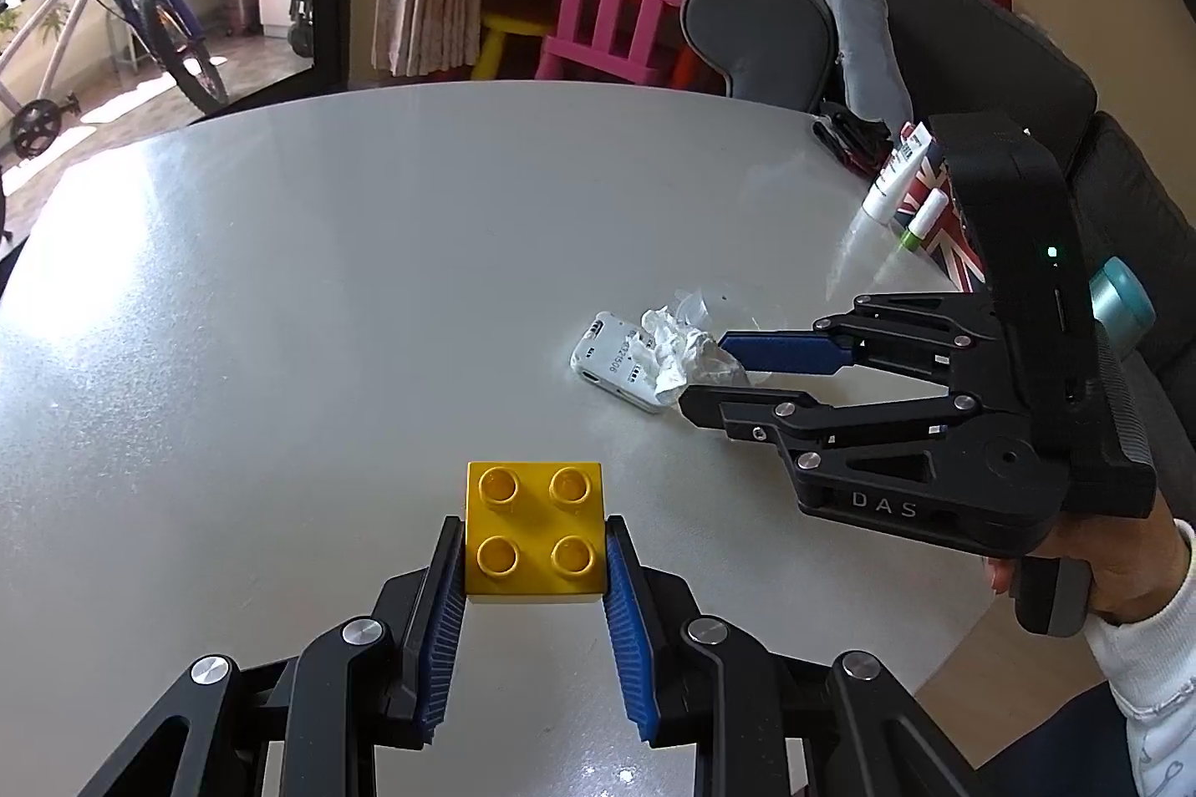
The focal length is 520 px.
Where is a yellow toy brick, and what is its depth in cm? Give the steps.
Location: (534, 515)
Endpoints: (465, 529), (603, 529)
Apparent size = 603 - 465 = 138 px
Physical size ≈ 3.0 cm
Depth = focal length * physical size / apparent size = 520 * 3.0 / 138 = 11.3 cm
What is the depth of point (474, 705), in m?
0.15
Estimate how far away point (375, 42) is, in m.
1.04
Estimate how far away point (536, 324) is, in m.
0.24
